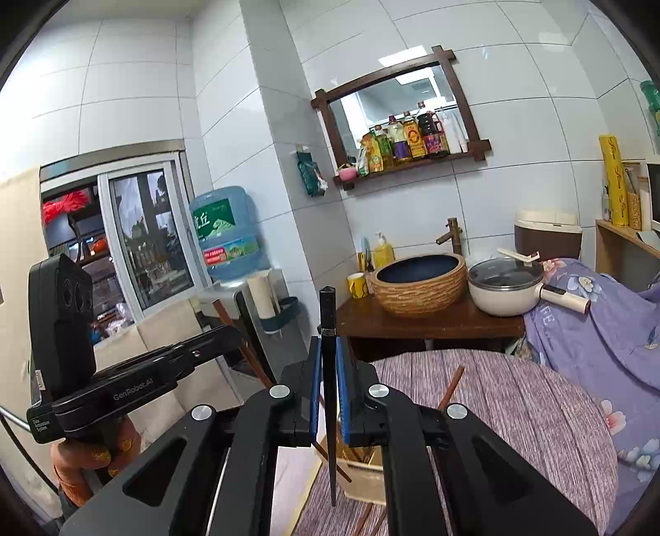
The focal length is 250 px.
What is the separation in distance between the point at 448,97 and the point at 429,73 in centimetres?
14.9

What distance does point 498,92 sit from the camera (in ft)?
2.223

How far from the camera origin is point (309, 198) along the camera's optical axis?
1.065 metres

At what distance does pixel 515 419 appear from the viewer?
32.8cm

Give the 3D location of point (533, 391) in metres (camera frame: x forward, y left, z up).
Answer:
(0.364, -0.429, -0.238)

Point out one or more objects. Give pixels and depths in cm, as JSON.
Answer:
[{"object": "table", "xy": [516, 404], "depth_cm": 35.9}, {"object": "black chopstick", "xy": [328, 322], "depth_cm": 11.5}]

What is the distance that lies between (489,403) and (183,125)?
166.7 centimetres

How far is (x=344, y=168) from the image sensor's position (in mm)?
1129

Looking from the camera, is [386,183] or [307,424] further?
[386,183]

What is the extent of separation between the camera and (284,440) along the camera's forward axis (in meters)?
0.062

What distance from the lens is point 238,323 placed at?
95.3cm

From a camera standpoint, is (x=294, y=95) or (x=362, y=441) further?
(x=294, y=95)

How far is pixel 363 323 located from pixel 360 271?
41.7cm

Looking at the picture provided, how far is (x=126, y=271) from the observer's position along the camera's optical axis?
83.1 centimetres

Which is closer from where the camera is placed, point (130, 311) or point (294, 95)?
point (130, 311)

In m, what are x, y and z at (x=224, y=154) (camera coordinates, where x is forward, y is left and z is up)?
(1.071, 0.521, 0.609)

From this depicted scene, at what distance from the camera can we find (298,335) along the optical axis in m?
1.183

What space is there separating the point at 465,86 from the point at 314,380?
4.093 ft
